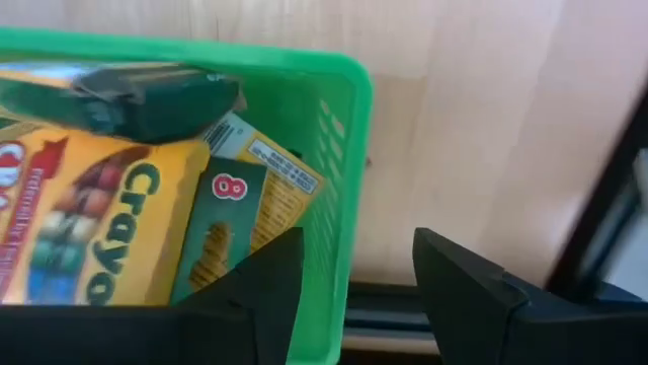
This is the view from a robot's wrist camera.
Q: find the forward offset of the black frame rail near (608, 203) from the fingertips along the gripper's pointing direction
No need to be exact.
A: 5 centimeters
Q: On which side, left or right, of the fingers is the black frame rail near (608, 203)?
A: right
